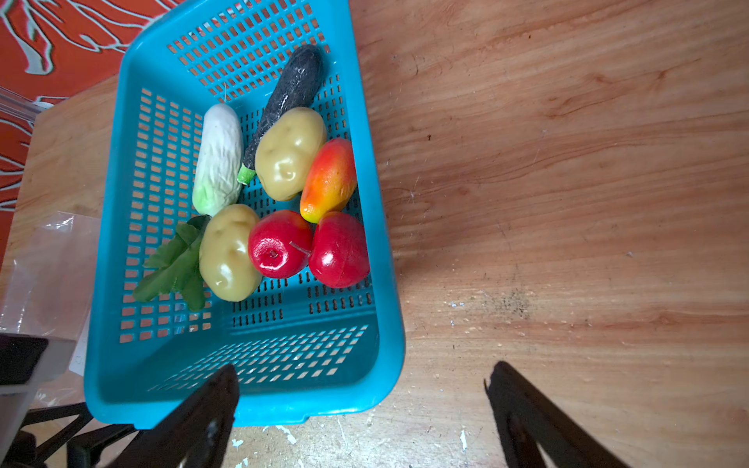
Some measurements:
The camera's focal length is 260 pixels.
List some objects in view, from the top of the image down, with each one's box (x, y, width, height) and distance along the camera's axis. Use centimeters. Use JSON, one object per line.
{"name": "blue plastic basket", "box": [85, 0, 320, 428], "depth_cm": 21.7}
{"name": "purple eggplant", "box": [238, 44, 87, 140], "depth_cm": 28.7}
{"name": "white cabbage", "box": [192, 104, 51, 112], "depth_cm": 29.0}
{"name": "yellow potato", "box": [255, 107, 72, 94], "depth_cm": 25.3}
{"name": "red yellow mango", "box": [300, 138, 57, 85], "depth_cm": 23.4}
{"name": "yellow potato", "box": [199, 204, 64, 97], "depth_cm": 25.8}
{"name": "red apple", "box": [248, 210, 65, 69], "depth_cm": 22.9}
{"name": "red apple", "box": [309, 211, 61, 77], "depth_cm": 20.6}
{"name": "green leafy vegetable", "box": [133, 216, 76, 96], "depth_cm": 26.1}

